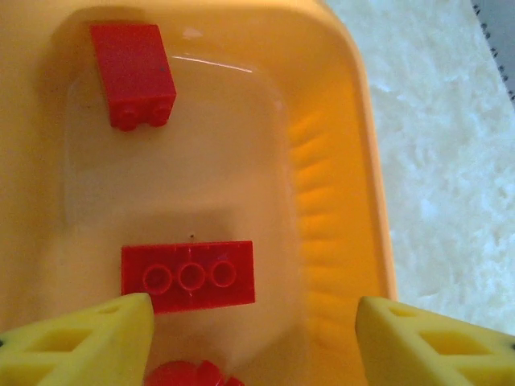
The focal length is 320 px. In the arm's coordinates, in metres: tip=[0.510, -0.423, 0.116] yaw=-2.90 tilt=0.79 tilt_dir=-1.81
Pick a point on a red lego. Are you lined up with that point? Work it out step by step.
Red lego: pixel (131, 55)
Where the gripper would land if it went straight down: (197, 295)
Error right in the picture ≈ -0.040 m
Error up in the picture ≈ 0.110 m
Picture right, in the arm's axes = (cos(yaw), sin(yaw)) = (cos(-2.90), sin(-2.90)) = (-0.971, -0.239)
Picture up, in the arm's axes = (-sin(yaw), cos(yaw)) = (0.239, -0.971)
Move = error right × picture right + error up × picture up = -0.040 × (-0.971, -0.239) + 0.110 × (0.239, -0.971) = (0.065, -0.097) m
Goal = tip + move = (0.510, -0.423) + (0.065, -0.097) = (0.575, -0.520) m
Distance to move = √(0.065² + (-0.097)²) = 0.117 m
Lined up (within 0.02 m)? 0.117 ≥ 0.02, so no
